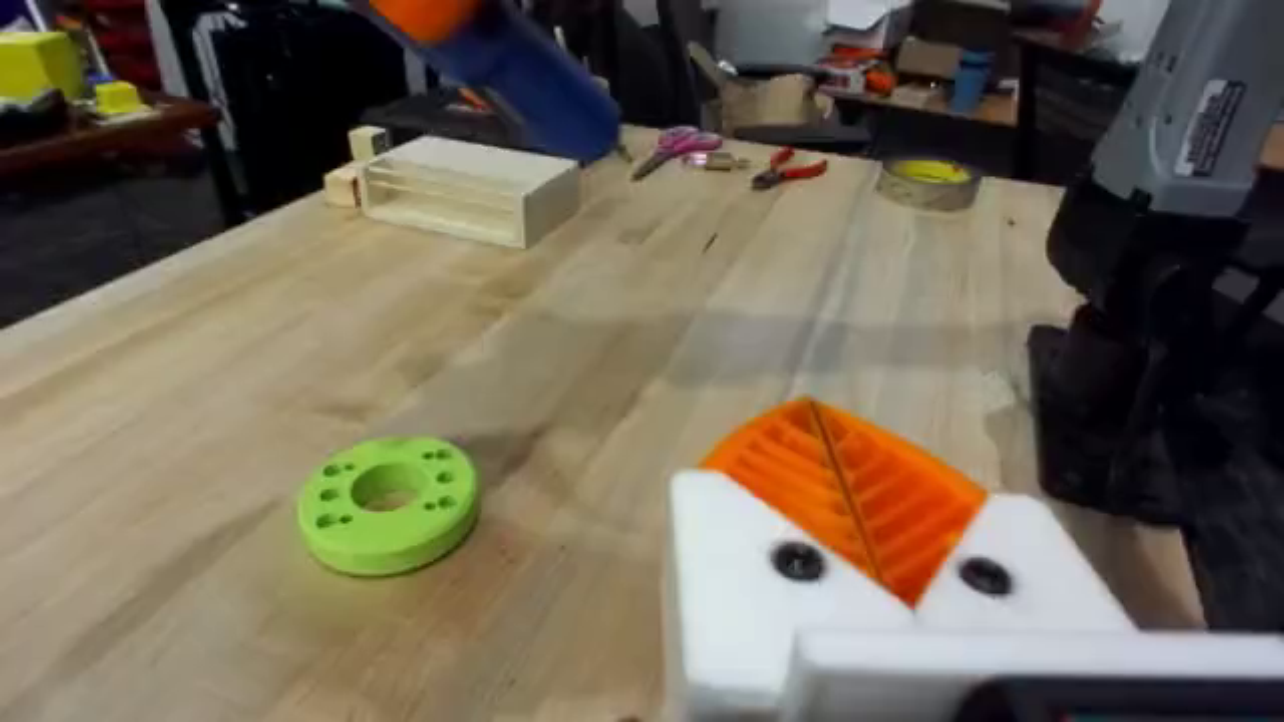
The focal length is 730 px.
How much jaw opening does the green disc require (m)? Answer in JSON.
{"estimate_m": 0.088}

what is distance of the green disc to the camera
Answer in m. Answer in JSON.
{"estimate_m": 0.394}

